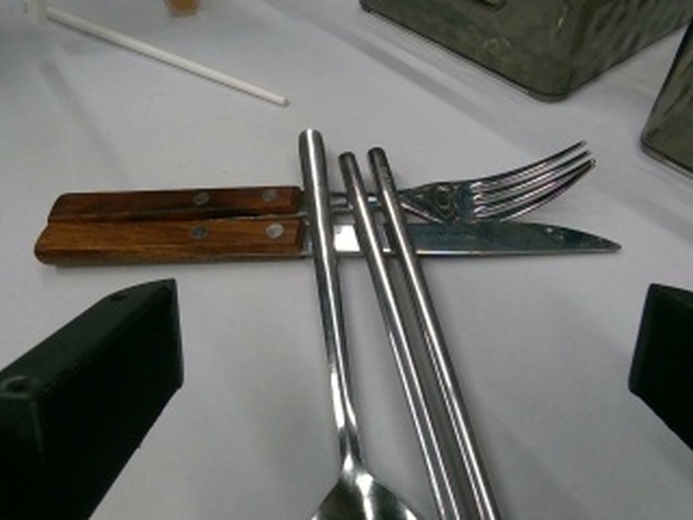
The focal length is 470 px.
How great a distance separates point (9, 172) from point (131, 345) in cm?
20.1

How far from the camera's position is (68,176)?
21.1 centimetres

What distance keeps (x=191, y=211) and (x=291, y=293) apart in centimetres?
5.0

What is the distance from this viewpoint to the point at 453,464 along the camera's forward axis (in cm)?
11.8

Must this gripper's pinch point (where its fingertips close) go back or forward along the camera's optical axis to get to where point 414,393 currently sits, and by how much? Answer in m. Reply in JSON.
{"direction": "forward", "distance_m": 0.018}

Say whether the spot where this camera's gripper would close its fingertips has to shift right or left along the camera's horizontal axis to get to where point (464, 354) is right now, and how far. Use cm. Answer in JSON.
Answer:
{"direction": "right", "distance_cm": 2.4}

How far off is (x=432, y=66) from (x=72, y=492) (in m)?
0.231

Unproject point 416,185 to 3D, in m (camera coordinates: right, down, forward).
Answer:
(0.028, -0.029, 0.183)

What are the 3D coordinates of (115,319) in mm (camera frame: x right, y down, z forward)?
(-33, 9, 68)

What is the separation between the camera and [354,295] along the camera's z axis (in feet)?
0.509

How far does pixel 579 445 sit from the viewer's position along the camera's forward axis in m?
0.119

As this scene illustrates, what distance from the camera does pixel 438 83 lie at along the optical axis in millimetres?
225

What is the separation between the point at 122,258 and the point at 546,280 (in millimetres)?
145

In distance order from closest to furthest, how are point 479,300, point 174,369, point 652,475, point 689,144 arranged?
point 174,369, point 652,475, point 479,300, point 689,144

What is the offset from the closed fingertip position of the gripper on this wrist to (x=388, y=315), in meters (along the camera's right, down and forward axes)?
(0.002, 0.008, 0.033)

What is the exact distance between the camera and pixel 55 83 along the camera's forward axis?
266 millimetres

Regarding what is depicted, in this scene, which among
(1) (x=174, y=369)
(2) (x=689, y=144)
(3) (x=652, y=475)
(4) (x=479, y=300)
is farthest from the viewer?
(2) (x=689, y=144)

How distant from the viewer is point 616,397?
0.413 feet

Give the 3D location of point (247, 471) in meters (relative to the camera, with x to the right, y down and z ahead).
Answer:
(-0.026, 0.055, 0.123)

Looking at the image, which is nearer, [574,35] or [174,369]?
[174,369]

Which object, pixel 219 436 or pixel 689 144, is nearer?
pixel 219 436

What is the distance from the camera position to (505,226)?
16.3cm

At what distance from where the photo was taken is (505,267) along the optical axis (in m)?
0.157

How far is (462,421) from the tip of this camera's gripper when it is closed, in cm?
4.1

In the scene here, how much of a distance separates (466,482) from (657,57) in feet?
0.733

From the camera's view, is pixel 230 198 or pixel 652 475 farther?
pixel 230 198

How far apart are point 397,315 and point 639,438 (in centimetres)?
7.1
